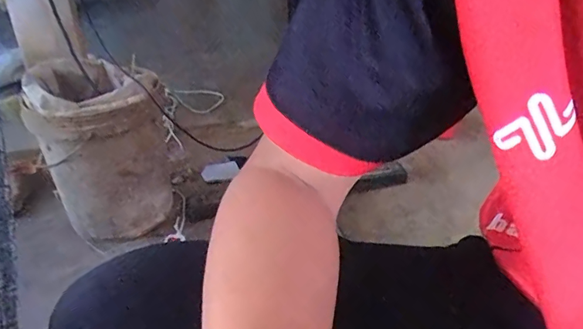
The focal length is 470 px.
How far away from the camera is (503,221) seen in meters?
0.421

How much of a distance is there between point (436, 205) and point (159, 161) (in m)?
0.712

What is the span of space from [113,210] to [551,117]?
1.045 metres

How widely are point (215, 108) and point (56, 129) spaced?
0.852 meters

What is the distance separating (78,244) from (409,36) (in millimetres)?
1049

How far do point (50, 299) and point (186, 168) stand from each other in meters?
0.520

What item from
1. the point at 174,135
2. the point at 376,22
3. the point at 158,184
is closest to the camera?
the point at 376,22

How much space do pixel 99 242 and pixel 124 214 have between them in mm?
89

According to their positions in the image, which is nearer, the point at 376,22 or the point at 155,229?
the point at 376,22

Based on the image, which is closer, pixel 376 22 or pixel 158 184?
pixel 376 22

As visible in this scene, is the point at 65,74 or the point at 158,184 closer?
the point at 65,74

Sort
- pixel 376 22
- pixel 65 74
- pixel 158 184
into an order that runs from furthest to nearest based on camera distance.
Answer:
pixel 158 184 → pixel 65 74 → pixel 376 22

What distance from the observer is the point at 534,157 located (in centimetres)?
22.2

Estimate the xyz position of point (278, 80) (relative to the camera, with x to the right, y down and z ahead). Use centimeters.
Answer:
(-0.8, -5.2, 29.0)

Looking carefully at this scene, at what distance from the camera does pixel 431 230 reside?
1.202m

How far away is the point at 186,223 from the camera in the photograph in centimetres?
118.2

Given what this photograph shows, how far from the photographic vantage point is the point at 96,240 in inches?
44.16

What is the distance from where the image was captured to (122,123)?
1003mm

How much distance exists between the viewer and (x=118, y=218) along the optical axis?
3.698 ft

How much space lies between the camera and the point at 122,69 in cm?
126.7

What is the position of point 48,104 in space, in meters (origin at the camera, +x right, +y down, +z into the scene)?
(-0.511, -0.126, 0.987)

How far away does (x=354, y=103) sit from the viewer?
278mm

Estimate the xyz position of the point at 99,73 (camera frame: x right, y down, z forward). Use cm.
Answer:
(-48.4, -22.8, 118.3)
